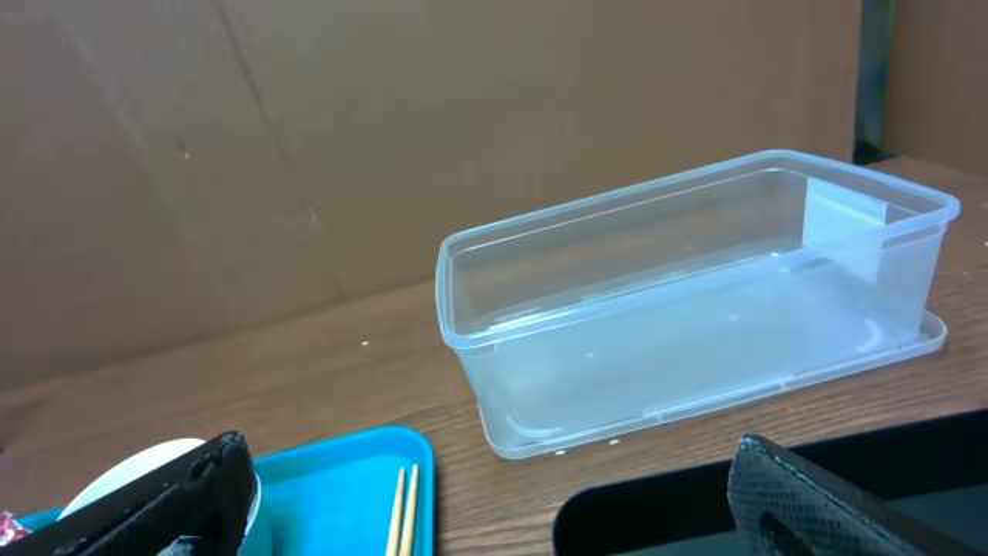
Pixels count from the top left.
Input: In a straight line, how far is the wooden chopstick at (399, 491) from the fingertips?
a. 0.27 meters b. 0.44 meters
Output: a
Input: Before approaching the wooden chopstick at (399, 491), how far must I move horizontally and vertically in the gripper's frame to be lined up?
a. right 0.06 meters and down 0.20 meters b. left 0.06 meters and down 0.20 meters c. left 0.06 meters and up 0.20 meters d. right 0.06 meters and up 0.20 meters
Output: b
